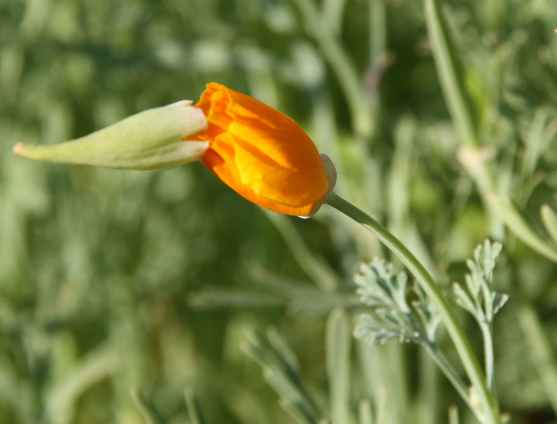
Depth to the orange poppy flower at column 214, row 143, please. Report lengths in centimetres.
12.4

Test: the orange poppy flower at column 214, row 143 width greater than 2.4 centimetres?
no

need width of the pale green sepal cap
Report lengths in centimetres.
0.8

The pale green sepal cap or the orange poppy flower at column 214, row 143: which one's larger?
orange poppy flower

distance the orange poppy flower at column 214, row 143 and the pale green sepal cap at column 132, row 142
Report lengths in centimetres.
1.4

